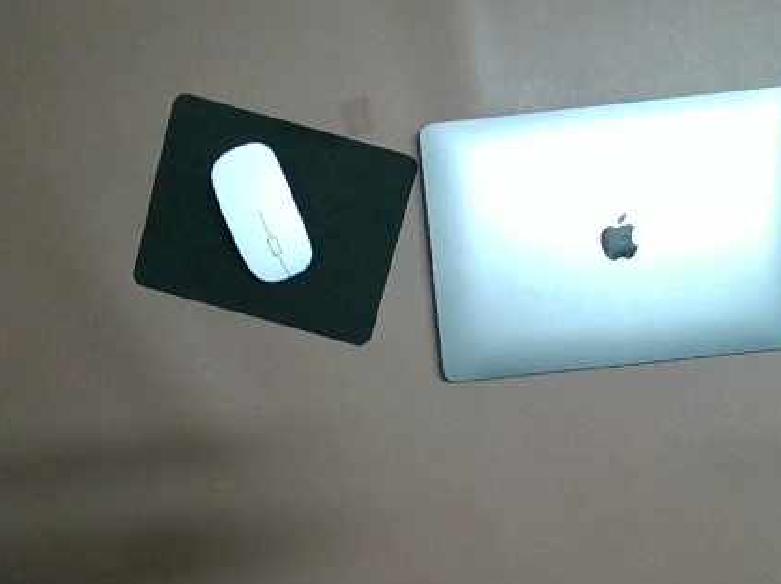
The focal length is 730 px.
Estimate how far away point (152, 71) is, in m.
0.585
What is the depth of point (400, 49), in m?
0.578
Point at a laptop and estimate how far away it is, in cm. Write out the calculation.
Location: (606, 236)
Opposite edges: (606, 106), (633, 362)
Apparent span = √((633 - 606)² + (362 - 106)²) = 257 px
Actual span ≈ 20.9 cm
Distance from the camera = focal length · actual span / apparent span = 730 · 20.9 / 257 = 59.4 cm
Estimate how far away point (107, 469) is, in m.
0.631
